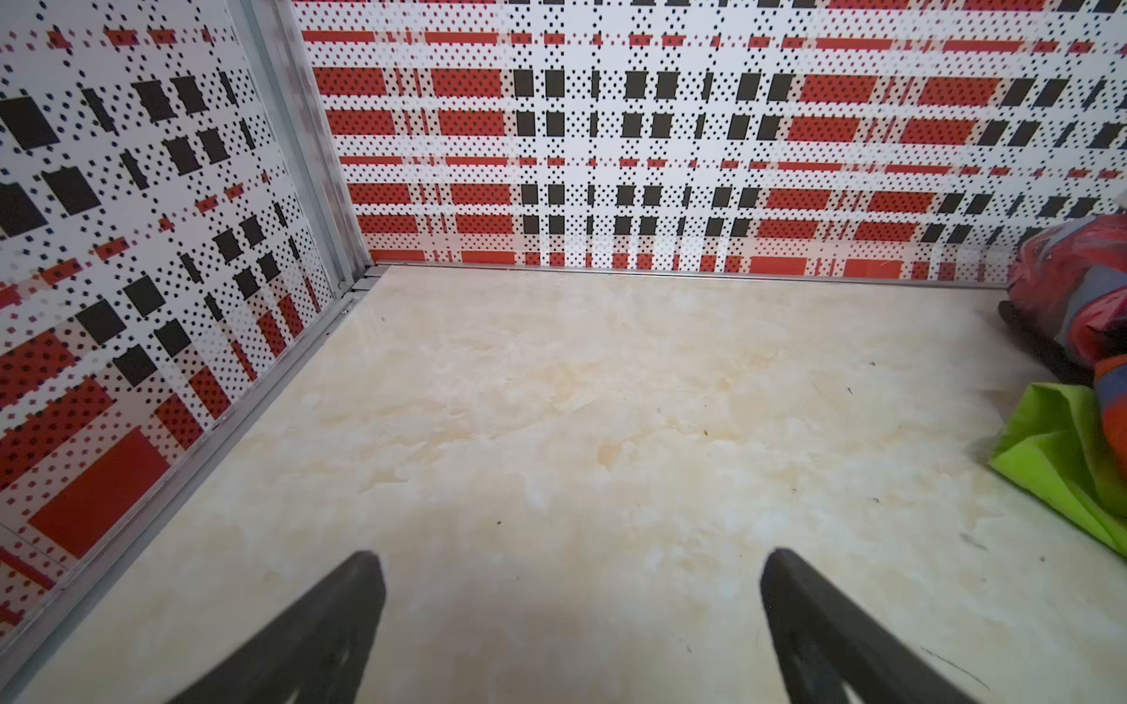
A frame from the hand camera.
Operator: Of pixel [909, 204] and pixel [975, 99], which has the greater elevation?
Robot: pixel [975, 99]
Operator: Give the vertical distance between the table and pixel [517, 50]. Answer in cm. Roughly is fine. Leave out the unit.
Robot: 19
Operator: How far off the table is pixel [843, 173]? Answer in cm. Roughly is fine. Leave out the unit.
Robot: 9
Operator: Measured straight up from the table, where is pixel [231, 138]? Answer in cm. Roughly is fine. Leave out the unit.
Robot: 13
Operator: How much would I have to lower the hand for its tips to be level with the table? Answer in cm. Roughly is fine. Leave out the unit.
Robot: 11
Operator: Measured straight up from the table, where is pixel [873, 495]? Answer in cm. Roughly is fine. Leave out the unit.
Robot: 0
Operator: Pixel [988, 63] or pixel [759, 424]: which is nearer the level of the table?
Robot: pixel [759, 424]
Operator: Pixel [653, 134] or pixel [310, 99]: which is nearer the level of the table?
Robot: pixel [653, 134]
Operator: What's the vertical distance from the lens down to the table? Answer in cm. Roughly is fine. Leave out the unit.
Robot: 21
